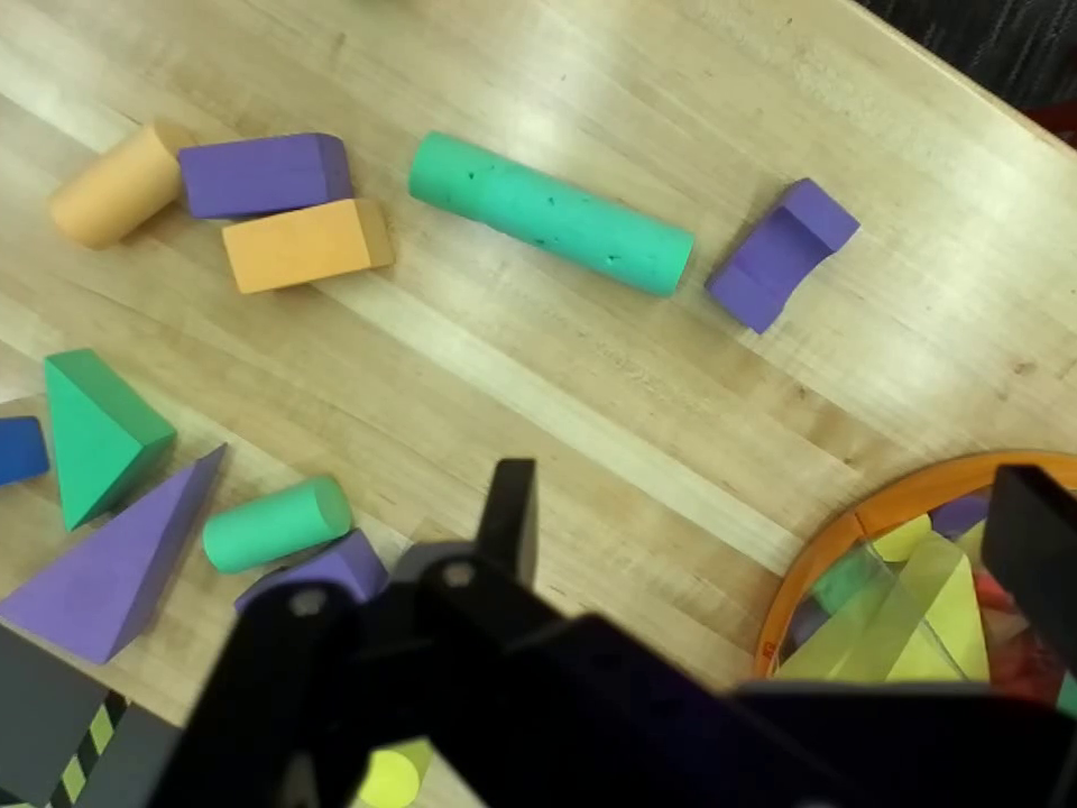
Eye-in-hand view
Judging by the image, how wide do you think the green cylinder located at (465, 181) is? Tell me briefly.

I'd put it at 3.7 cm.

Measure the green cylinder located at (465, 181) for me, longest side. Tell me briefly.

15.6 cm or so.

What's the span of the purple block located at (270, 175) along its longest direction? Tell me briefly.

It measures roughly 8.6 cm.

